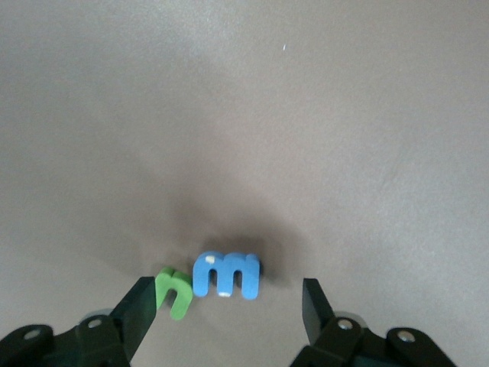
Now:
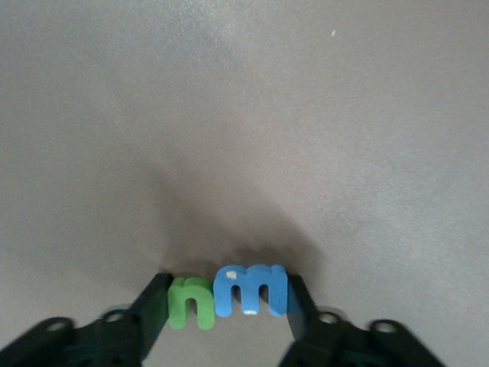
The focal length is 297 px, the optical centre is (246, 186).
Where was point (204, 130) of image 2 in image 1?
[180, 136]
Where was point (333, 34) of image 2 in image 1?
[284, 47]
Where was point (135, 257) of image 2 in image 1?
[127, 251]
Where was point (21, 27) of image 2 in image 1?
[20, 59]
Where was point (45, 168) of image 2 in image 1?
[46, 177]
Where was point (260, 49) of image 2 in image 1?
[223, 64]
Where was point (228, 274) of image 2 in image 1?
[207, 258]
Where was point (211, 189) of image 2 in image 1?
[189, 187]
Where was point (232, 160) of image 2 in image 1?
[206, 161]
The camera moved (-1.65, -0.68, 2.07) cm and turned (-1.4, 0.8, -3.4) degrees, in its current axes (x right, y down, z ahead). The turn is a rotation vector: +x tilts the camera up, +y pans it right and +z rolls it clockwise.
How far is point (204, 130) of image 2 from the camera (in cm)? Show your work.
Same point in image 1: (180, 136)
Lens distortion: small
Without the rotation = (180, 136) rotated by (1.4, -0.8, 3.4) degrees = (179, 124)
Shift in x = 179 - 204 = -25 px
Pixels from centre = 179 - 246 = -67 px
Depth = (focal length * move right - pixels from centre * move ahead) / shift = (297 * (-1.65) - (-67) * 2.07) / (-25) = (-490.05 - (-138.69)) / (-25) = -351.36 / (-25) = 14.1 cm
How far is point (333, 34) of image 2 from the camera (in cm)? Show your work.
Same point in image 1: (284, 47)
Lens distortion: small
Without the rotation = (284, 47) rotated by (1.4, -0.8, 3.4) degrees = (289, 41)
Shift in x = 289 - 333 = -44 px
Pixels from centre = 289 - 246 = 43 px
Depth = (focal length * move right - pixels from centre * move ahead) / shift = (297 * (-1.65) - 43 * 2.07) / (-44) = (-490.05 - 89.01) / (-44) = -579.06 / (-44) = 13.2 cm
